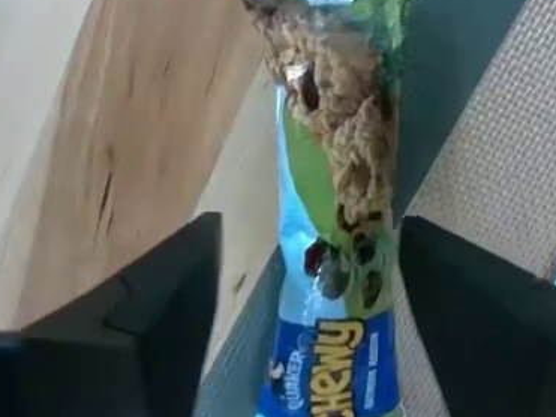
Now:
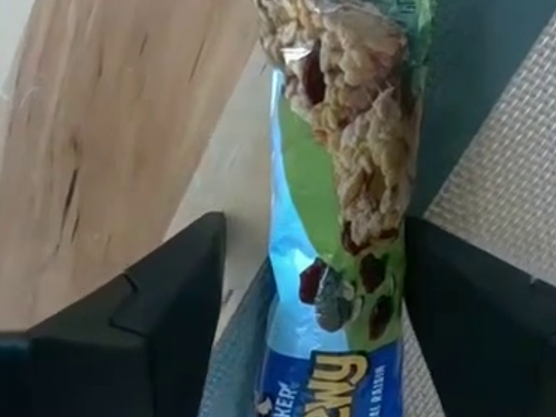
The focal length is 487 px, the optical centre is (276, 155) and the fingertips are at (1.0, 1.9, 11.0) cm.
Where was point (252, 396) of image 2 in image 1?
[267, 362]
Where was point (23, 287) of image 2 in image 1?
[64, 277]
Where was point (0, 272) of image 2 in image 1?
[46, 264]
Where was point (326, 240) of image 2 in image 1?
[325, 221]
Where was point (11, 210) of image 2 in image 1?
[55, 210]
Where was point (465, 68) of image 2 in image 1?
[438, 83]
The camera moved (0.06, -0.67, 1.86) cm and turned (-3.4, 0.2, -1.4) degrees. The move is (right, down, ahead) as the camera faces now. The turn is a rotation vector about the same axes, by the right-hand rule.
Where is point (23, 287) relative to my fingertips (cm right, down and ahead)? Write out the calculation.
Match in image 1: (64, 277)
Lens distortion: small
Without the rotation = (64, 277) rotated by (3.4, -0.2, 1.4) degrees = (62, 242)
Parallax in y = 242 - 287 = -45 px
Pixels from centre = 242 - 155 = 87 px
Depth = (focal length * move down - pixels from centre * move ahead) / parallax = (487 * (-0.67) - 87 * 1.86) / (-45) = (-326.29 - 161.82) / (-45) = -488.11 / (-45) = 10.8 cm
Right of the camera = (x - centre x) * depth / focal length = (23 - 276) * 10.8 / 487 = -5.6 cm
Down from the camera = (y - centre y) * depth / focal length = (287 - 155) * 10.8 / 487 = 2.9 cm
Offset = (right, down, depth) - fingertips = (-5.6, 2.9, 10.8) - (1.0, 1.9, 11.0) = (-6.6, 1.0, -0.2) cm
Would the fingertips close on that exact spot? no
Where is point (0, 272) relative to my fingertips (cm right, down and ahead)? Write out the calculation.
Match in image 1: (46, 264)
Lens distortion: small
Without the rotation = (46, 264) rotated by (3.4, -0.2, 1.4) degrees = (44, 229)
Parallax in x = 44 - 0 = 44 px
Pixels from centre = 44 - 276 = -232 px
Depth = (focal length * move right - pixels from centre * move ahead) / parallax = (487 * 0.06 - (-232) * 1.86) / 44 = (29.22 - (-431.52)) / 44 = 460.74 / 44 = 10.5 cm
Right of the camera = (x - centre x) * depth / focal length = (0 - 276) * 10.5 / 487 = -6.0 cm
Down from the camera = (y - centre y) * depth / focal length = (272 - 155) * 10.5 / 487 = 2.5 cm
Offset = (right, down, depth) - fingertips = (-6.0, 2.5, 10.5) - (1.0, 1.9, 11.0) = (-7.0, 0.6, -0.5) cm
Would the fingertips close on that exact spot? no
